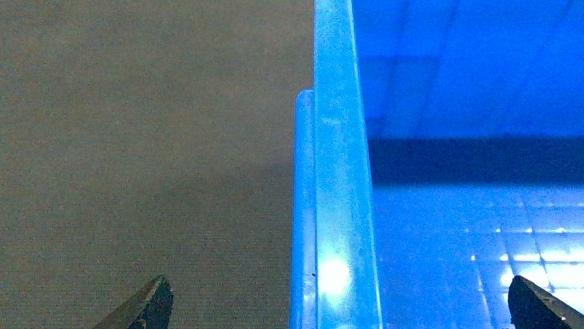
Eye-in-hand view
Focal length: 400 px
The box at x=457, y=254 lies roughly 20.0 centimetres from the fingertips.
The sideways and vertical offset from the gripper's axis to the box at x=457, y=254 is 9.6 centimetres right and 10.0 centimetres down.
